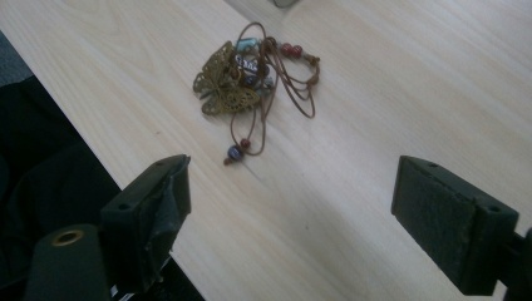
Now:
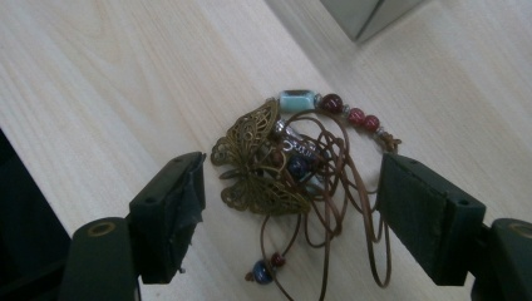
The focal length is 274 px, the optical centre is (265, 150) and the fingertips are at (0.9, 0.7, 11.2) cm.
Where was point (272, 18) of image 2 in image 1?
[227, 6]
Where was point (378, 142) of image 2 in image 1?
[305, 63]
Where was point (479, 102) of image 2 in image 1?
[370, 30]
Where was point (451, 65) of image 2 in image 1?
[347, 13]
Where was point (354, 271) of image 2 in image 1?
[300, 145]
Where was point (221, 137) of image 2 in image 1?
[198, 73]
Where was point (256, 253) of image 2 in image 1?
[229, 143]
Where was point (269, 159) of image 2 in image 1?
[229, 74]
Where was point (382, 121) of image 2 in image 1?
[304, 48]
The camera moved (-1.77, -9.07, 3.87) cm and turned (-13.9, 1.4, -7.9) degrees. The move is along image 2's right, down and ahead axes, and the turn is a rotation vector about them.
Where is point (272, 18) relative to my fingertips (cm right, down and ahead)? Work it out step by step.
Same point in image 1: (227, 6)
Lens distortion: small
Corrected for the turn = (227, 6) rotated by (13.9, -1.4, 7.9) degrees = (242, -100)
Shift in y = -100 - 18 = -118 px
Pixels from centre = -100 - 150 = -250 px
Depth = (focal length · move down - pixels from centre · move ahead) / shift = (274 · (-9.07) - (-250) · 3.87) / (-118) = (-2485.18 - (-967.5)) / (-118) = -1517.68 / (-118) = 12.9 cm
Right of the camera = (x - centre x) · depth / focal length = (272 - 265) · 12.9 / 274 = 0.3 cm
Down from the camera = (y - centre y) · depth / focal length = (18 - 150) · 12.9 / 274 = -6.2 cm
Offset = (right, down, depth) - fingertips = (0.3, -6.2, 12.9) - (0.9, 0.7, 11.2) = (-0.6, -6.9, 1.7) cm
Between the fingers? no
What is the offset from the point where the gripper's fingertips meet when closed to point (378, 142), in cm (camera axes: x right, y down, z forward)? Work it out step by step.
Same point in image 1: (305, 63)
Lens distortion: small
Corrected for the turn = (305, 63) rotated by (13.9, -1.4, 7.9) degrees = (320, -10)
Shift in y = -10 - 142 = -152 px
Pixels from centre = -10 - 150 = -160 px
Depth = (focal length · move down - pixels from centre · move ahead) / shift = (274 · (-9.07) - (-160) · 3.87) / (-152) = (-2485.18 - (-619.2)) / (-152) = -1865.98 / (-152) = 12.3 cm
Right of the camera = (x - centre x) · depth / focal length = (378 - 265) · 12.3 / 274 = 5.1 cm
Down from the camera = (y - centre y) · depth / focal length = (142 - 150) · 12.3 / 274 = -0.4 cm
Offset = (right, down, depth) - fingertips = (5.1, -0.4, 12.3) - (0.9, 0.7, 11.2) = (4.2, -1.1, 1.1) cm
Between the fingers? maybe
